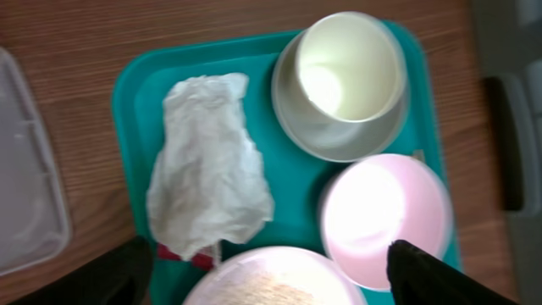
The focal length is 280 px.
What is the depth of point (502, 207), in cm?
31.9
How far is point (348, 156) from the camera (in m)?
0.237
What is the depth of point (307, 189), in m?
0.280
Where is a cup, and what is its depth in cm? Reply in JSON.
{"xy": [349, 81], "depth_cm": 20.0}
